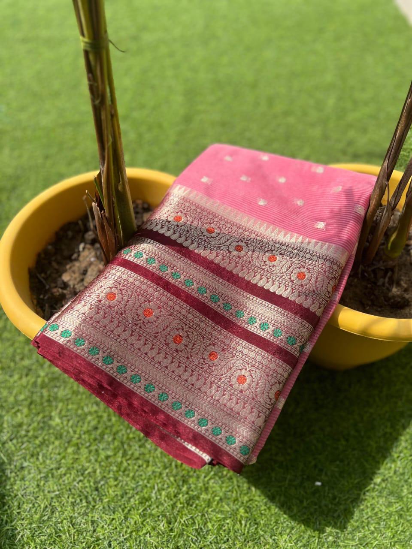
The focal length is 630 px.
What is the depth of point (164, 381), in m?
0.633
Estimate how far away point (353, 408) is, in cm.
86.1
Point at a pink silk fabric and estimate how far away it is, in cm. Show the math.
Location: (214, 301)
Edge pixels: (123, 417), (324, 167)
Apparent size = √((324 − 123)² + (417 − 167)²) = 321 px
Real size ≈ 34.0 cm
Distance from the camera = focal length × real size ÷ apparent size = 630 × 34.0 ÷ 321 = 66.7 cm
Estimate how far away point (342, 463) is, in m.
0.813
